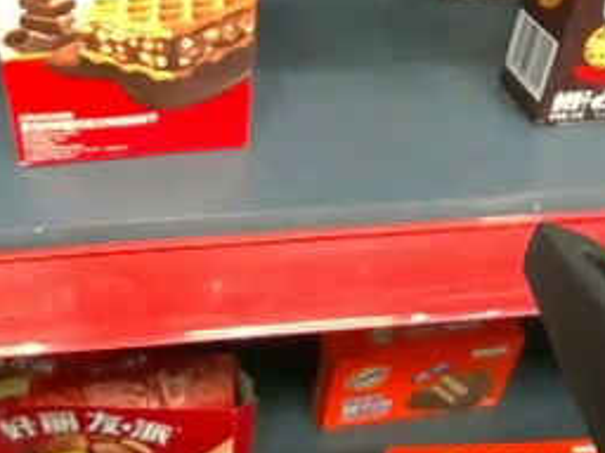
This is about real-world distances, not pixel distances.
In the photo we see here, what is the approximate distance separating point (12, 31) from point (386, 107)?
0.554 feet

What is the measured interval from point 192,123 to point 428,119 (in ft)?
0.350

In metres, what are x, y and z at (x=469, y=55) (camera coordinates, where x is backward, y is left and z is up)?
(-0.405, -0.081, 0.085)

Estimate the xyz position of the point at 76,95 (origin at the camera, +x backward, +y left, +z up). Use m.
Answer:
(-0.303, 0.092, 0.053)

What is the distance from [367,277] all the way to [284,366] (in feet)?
1.430

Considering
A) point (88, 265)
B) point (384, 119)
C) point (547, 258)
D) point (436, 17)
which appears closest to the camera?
point (547, 258)

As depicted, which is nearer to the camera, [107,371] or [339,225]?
[339,225]

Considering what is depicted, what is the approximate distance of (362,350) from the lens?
2.106 ft

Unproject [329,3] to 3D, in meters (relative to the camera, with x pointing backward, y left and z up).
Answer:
(-0.449, -0.013, 0.126)

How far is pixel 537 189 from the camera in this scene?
315mm

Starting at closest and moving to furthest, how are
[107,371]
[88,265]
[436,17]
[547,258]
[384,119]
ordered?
[547,258]
[88,265]
[384,119]
[436,17]
[107,371]

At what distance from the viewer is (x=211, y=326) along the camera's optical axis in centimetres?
28.8

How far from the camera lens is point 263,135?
1.112 ft

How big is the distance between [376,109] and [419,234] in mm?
81

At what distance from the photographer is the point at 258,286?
294 millimetres

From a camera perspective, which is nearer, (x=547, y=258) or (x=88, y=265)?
(x=547, y=258)

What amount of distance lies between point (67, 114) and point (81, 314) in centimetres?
8.5

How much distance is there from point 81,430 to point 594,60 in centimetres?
43.9

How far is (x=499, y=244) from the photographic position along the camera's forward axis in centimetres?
31.0

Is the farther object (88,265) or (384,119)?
(384,119)

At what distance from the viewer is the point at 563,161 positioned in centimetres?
33.3

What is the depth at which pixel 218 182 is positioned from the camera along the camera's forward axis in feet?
1.015

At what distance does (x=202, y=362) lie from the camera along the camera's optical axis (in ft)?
1.943
